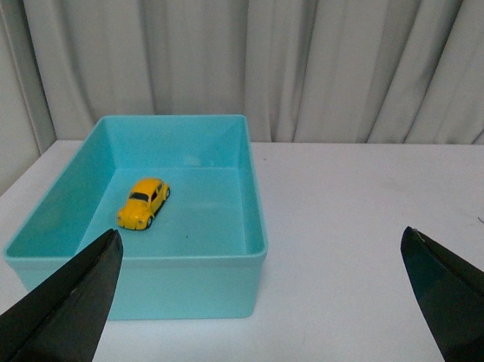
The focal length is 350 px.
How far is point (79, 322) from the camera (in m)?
0.077
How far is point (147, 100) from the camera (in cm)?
58.5
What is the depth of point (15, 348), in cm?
5.9
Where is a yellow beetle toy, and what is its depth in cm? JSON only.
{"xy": [144, 203], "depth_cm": 45.9}
